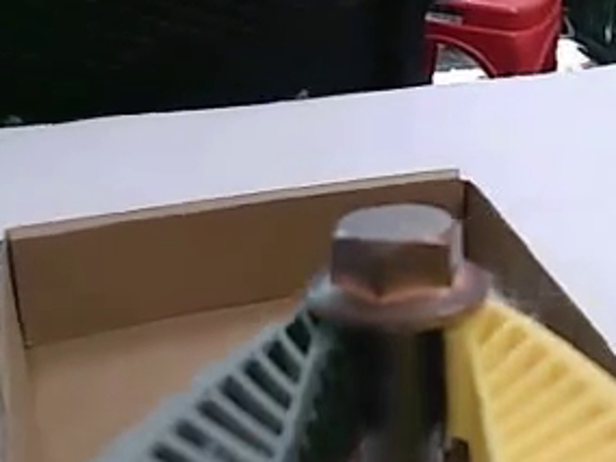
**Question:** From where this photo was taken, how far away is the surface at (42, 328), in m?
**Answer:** 0.325

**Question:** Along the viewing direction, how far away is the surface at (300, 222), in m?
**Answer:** 0.336

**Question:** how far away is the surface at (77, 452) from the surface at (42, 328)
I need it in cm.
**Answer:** 5.2

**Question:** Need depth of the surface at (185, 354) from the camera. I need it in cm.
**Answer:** 32.0

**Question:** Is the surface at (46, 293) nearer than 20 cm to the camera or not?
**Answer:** no

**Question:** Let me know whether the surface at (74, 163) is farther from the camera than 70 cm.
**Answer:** no

